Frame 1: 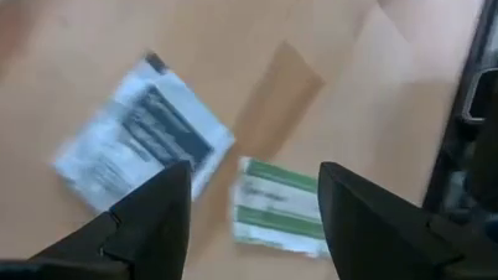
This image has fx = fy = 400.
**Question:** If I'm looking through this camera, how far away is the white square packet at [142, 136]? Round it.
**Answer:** 0.14m.

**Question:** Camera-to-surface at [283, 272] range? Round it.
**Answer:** 0.18m.

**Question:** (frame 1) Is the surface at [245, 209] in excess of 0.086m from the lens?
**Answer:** Yep.

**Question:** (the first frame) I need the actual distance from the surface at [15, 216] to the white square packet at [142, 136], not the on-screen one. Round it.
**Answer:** 0.05m.

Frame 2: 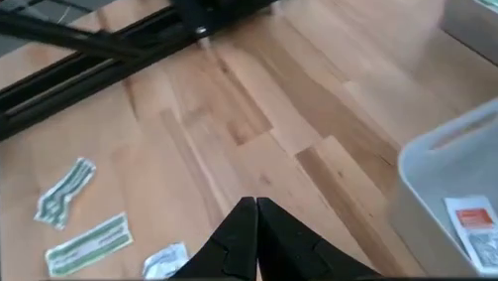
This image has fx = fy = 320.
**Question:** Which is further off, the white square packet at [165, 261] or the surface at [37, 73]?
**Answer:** The surface at [37, 73].

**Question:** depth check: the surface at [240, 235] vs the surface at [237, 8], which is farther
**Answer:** The surface at [237, 8].

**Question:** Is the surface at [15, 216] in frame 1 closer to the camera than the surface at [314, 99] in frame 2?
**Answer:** Yep.

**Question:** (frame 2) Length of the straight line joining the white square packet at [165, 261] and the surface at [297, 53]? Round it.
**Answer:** 0.28m.

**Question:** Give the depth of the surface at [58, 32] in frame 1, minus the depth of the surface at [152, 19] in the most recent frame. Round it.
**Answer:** -0.32m.

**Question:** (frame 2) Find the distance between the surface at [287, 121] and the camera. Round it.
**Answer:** 0.34m.

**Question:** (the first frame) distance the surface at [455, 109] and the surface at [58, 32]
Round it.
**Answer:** 0.24m.

